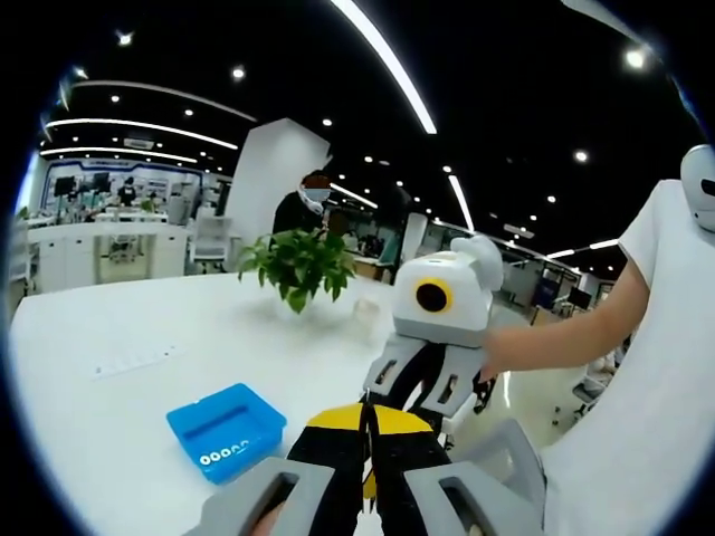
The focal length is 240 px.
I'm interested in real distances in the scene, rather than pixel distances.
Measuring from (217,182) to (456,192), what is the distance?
5657mm

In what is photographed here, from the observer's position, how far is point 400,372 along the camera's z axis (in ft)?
0.545

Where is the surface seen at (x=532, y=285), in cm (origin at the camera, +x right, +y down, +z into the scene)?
(398.5, -11.6, 485.6)

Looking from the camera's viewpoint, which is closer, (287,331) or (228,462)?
(228,462)

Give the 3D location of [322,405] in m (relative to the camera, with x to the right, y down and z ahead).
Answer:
(-0.100, 0.239, 0.438)

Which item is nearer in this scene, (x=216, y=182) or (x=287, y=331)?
(x=287, y=331)

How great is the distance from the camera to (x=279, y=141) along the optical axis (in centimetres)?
258.9

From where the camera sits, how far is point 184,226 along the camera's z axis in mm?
2362

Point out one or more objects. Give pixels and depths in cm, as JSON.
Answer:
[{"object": "blue container", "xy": [227, 430], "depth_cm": 28.9}]

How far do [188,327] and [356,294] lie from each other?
0.940 meters

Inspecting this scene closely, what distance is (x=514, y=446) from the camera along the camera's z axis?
25.2 centimetres

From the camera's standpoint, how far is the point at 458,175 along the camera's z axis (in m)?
3.956

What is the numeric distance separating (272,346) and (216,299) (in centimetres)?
35.8

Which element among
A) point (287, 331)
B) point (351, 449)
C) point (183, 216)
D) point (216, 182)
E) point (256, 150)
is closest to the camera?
point (351, 449)

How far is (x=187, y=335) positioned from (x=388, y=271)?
175.0 centimetres

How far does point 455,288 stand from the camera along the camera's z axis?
147 mm

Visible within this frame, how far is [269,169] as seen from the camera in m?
2.724

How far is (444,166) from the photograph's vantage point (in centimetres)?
379.0
